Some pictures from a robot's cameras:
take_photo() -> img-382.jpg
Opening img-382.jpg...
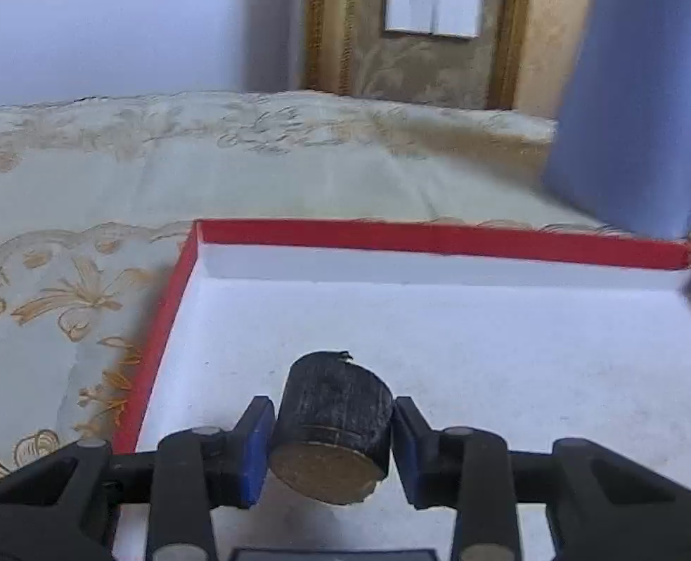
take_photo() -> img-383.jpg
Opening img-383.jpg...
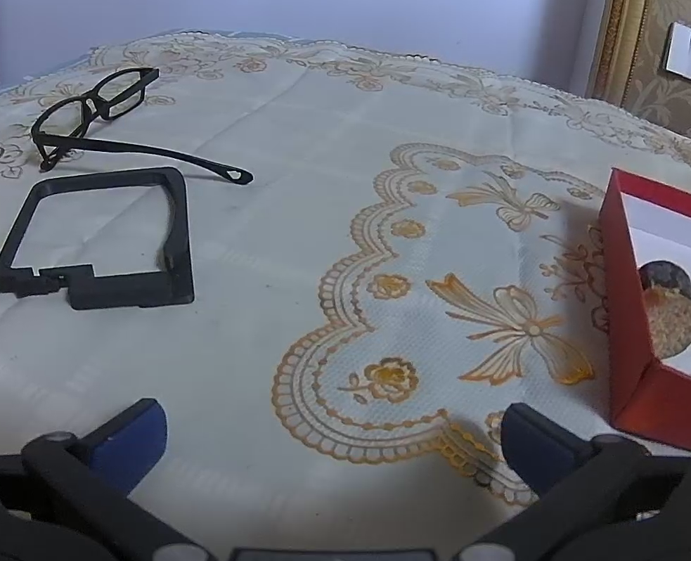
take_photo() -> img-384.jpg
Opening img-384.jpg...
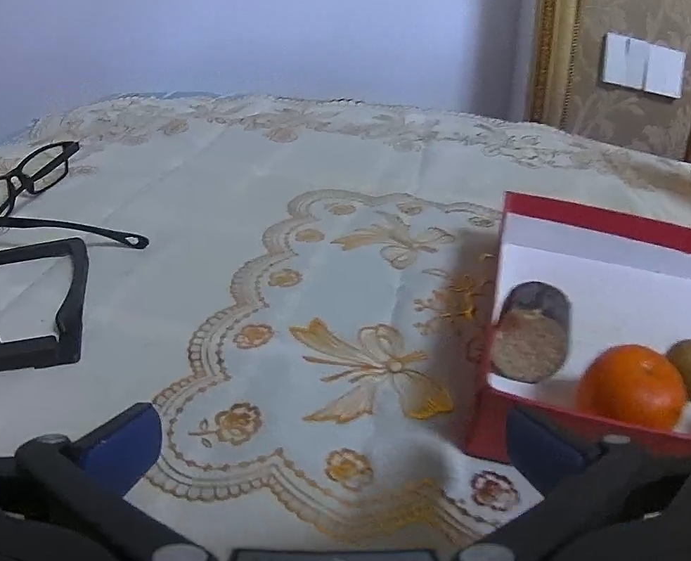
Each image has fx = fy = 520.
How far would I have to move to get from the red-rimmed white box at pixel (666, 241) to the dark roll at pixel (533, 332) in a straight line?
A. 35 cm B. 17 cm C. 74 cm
B
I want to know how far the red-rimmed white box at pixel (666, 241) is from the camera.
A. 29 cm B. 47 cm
A
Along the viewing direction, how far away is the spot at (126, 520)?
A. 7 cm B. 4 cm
A
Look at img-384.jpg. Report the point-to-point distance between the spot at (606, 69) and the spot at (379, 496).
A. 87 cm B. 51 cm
A
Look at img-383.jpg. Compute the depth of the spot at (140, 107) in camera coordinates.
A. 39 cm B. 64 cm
A
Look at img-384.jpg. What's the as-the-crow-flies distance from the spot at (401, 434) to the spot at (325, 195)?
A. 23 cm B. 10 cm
A
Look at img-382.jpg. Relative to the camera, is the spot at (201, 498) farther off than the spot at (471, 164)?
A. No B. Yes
A
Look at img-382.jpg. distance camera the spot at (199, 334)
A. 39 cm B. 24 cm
B
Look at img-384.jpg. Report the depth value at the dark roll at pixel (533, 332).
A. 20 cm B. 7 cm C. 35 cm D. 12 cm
A
